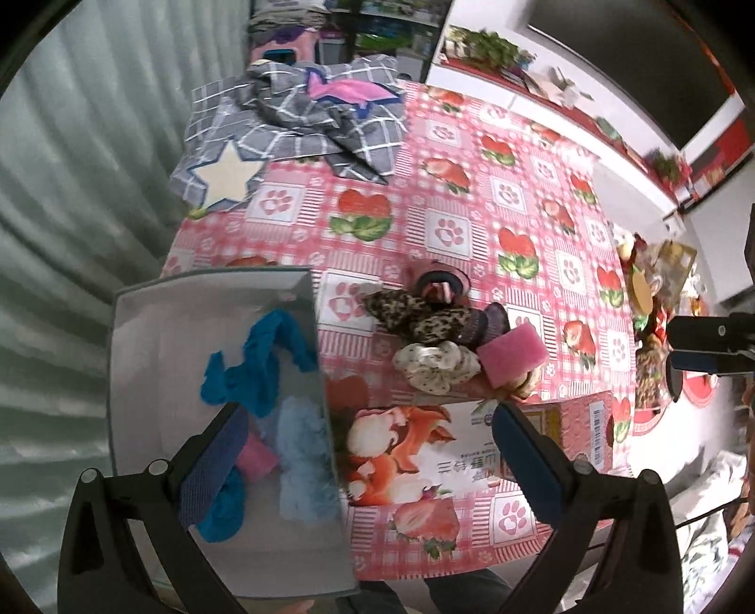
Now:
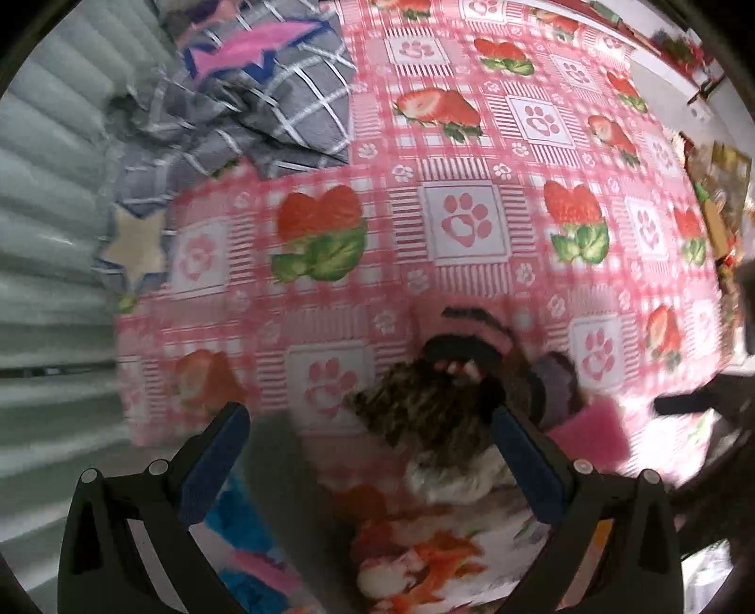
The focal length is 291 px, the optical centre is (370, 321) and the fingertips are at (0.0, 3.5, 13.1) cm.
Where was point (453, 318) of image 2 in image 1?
[438, 265]
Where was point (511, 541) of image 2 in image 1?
[469, 417]
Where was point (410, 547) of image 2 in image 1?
[396, 405]
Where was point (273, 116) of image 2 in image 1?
[358, 140]
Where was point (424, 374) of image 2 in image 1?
[416, 294]
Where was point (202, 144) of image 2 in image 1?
[305, 136]
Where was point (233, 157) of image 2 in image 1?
[317, 154]
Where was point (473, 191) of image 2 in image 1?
[456, 220]
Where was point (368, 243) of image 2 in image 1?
[391, 228]
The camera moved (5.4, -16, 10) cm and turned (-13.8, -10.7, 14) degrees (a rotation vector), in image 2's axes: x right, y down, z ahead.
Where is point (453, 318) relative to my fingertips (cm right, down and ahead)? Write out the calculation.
Same point in image 1: (438, 265)
Lens distortion: small
With the camera's turn undone = (438, 265) rotated by (13.8, 10.7, -14) degrees = (480, 156)
Shift in y = 156 − 318 = -162 px
Pixels from centre = 156 − 321 = -165 px
Depth = (focal length × move down − pixels from centre × move ahead) ÷ shift = (291 × (-16) − (-165) × 10) ÷ (-162) = (-4656 − (-1650)) ÷ (-162) = -3006 ÷ (-162) = 18.6 cm
Right of the camera = (x − centre x) × depth ÷ focal length = (453 − 370) × 18.6 ÷ 291 = 5.3 cm
Down from the camera = (y − centre y) × depth ÷ focal length = (318 − 321) × 18.6 ÷ 291 = -0.2 cm
From the fingertips = (right, down, depth) − fingertips = (5.3, -0.2, 18.6) − (0.0, 3.5, 13.1) = (5.3, -3.7, 5.5) cm
If I closed now, would that point be between the fingertips? no
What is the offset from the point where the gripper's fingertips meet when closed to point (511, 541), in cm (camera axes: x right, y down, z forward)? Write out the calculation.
Same point in image 1: (469, 417)
Lens distortion: too large to triangulate
Depth ≈ 14.6 cm
Right of the camera ≈ 10.1 cm
Down from the camera ≈ 15.8 cm
From the fingertips = (right, down, depth) − fingertips = (10.1, 15.8, 14.6) − (0.0, 3.5, 13.1) = (10.1, 12.3, 1.5) cm
If I closed now, would that point be between the fingertips? no
